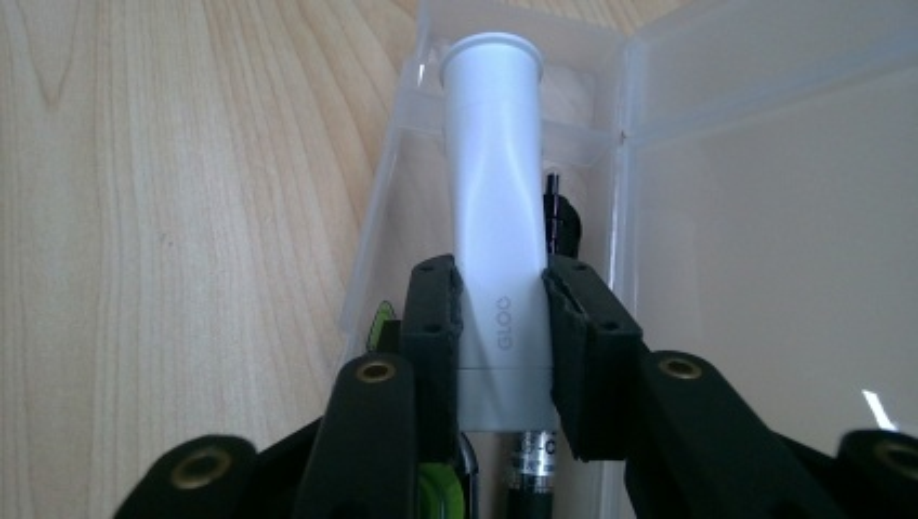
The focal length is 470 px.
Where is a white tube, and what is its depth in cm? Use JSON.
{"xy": [492, 63], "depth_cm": 9.4}
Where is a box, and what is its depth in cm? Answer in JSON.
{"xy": [741, 254], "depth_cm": 16.3}
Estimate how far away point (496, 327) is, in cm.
8.3
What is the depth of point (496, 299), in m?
0.084
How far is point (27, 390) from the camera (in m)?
0.124
